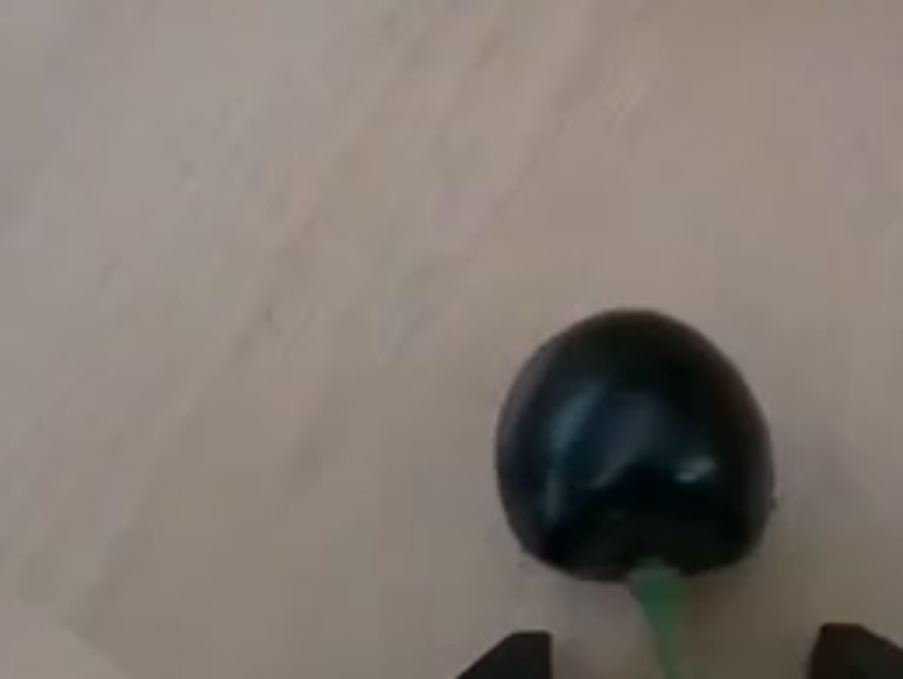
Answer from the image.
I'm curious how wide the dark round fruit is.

0.9 in

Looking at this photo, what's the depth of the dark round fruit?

3.7 in

